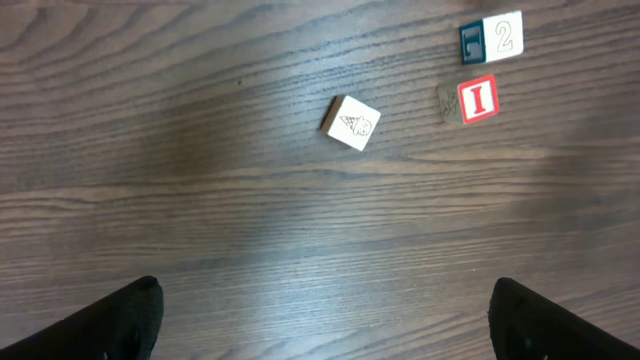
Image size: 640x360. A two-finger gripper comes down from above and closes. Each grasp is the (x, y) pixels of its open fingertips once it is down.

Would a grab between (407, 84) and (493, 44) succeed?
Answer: No

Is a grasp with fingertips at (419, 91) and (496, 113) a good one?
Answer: Yes

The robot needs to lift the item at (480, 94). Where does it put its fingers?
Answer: [[417, 116], [501, 80]]

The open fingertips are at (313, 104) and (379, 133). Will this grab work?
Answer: Yes

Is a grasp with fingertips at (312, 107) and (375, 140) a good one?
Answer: Yes

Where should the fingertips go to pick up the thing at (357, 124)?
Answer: [[316, 106], [375, 136]]

